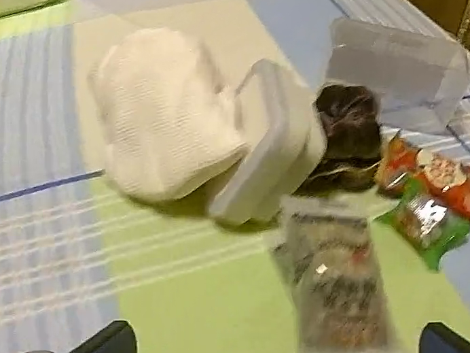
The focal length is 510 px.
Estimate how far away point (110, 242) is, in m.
0.23
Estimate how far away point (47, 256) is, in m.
0.22
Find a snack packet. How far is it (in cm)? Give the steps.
Pixel: (422, 220)
Endpoints: (408, 240), (442, 203)
Apparent size = sqrt((442 - 408)^2 + (240 - 203)^2) = 50 px
Actual size: about 2.5 cm
Depth = focal length * actual size / apparent size = 510 * 2.5 / 50 = 25.5 cm
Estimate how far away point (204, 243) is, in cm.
23.8
